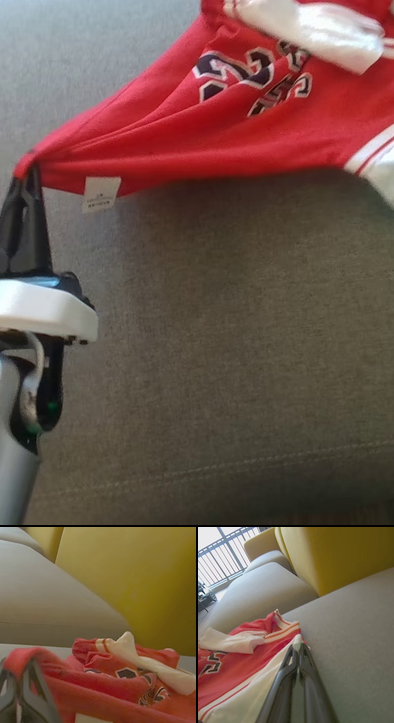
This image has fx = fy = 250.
Of the point at (x=105, y=573) and the point at (x=43, y=592), the more distant from the viewpoint is the point at (x=105, y=573).
Looking through the camera, the point at (x=166, y=629) is about 773 mm away.
Taking depth into account, the point at (x=151, y=671) and the point at (x=105, y=573) are 705 mm apart.
